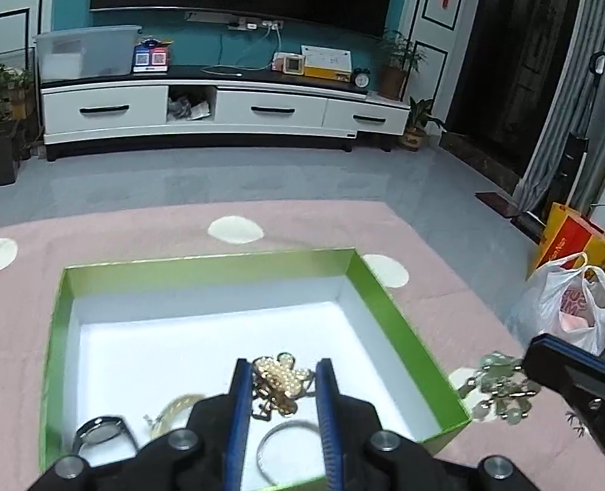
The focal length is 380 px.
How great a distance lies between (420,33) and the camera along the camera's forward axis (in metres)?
2.191

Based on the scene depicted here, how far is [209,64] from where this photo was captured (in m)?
1.863

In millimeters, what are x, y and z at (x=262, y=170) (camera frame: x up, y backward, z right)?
(360, -1758, -187)

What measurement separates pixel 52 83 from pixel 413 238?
1.638 m

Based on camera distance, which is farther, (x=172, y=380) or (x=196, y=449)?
(x=172, y=380)

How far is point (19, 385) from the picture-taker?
237 millimetres

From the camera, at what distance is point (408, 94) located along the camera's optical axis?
8.016 feet

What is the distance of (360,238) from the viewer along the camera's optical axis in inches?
21.22

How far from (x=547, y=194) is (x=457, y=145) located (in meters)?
0.981

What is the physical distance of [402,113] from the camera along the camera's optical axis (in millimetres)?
2214

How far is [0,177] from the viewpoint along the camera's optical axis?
124.3 cm

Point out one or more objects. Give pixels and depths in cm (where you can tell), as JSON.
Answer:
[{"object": "black watch", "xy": [103, 430], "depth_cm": 21.4}, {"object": "pale gold bangle", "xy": [175, 410]}, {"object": "green box", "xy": [404, 326], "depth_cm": 30.1}, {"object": "thin silver bangle", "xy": [288, 447]}]

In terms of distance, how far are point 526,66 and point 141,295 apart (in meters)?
3.300

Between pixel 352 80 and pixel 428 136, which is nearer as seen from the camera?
pixel 352 80

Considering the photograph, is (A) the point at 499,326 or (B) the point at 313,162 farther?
(B) the point at 313,162

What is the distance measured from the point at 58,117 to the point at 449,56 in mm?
2551

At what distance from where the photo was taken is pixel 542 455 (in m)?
0.277

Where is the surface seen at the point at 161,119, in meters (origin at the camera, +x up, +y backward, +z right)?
(0.616, -1.634, -0.661)
